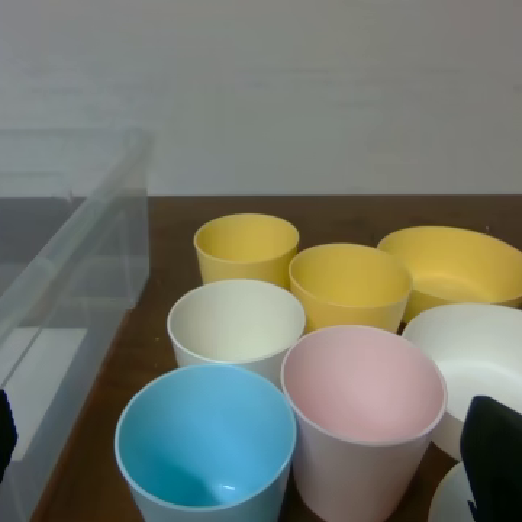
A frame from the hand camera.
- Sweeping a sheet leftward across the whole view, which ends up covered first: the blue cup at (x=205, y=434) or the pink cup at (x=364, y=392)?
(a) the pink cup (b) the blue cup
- (a)
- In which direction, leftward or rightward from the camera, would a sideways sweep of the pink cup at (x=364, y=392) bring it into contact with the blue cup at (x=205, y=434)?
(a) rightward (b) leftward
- (b)
